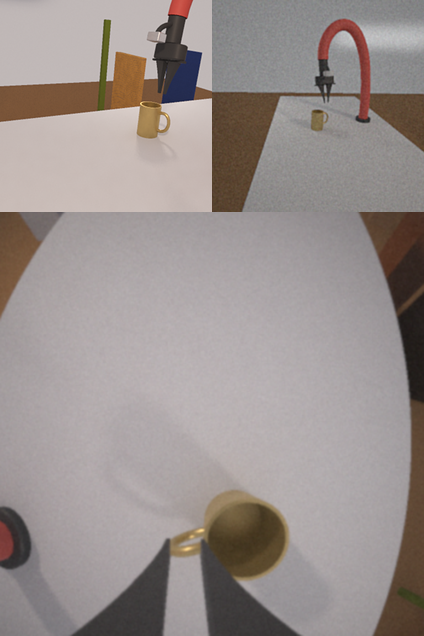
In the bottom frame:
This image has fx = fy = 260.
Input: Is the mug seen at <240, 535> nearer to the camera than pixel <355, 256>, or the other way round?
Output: mug seen at <240, 535>
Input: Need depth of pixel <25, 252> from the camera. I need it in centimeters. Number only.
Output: 152.8
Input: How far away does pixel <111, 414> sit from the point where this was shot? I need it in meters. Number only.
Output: 0.290
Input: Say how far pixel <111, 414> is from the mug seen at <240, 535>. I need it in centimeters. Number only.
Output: 20.4
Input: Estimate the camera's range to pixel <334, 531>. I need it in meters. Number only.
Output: 0.268
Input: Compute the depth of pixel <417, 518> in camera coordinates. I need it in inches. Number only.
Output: 46.1
